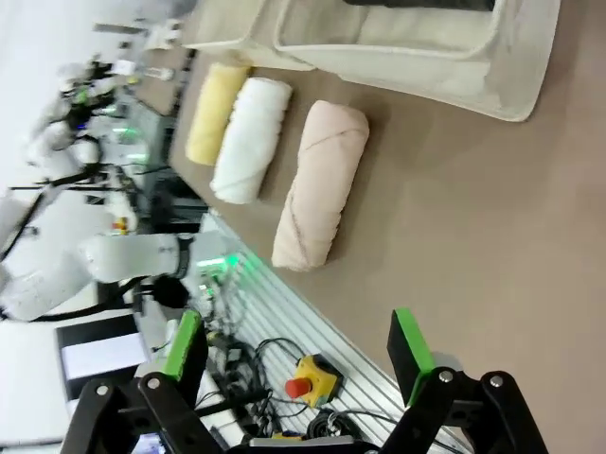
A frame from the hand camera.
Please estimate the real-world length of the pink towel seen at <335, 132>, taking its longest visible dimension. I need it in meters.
0.209 metres
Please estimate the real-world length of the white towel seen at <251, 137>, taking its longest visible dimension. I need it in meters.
0.208 metres
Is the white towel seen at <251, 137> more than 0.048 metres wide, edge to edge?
yes
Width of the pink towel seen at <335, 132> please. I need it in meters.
0.068 metres
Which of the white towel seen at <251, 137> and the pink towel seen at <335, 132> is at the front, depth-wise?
the pink towel
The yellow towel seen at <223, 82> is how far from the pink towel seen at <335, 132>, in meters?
0.351 metres
